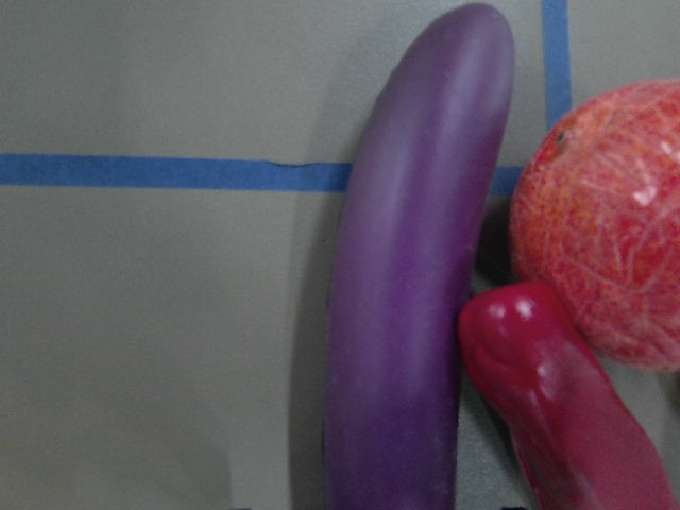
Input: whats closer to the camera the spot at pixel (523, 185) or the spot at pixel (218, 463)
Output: The spot at pixel (523, 185)
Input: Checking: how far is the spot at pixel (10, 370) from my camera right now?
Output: 0.152 m
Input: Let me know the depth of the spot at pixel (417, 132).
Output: 0.123 m
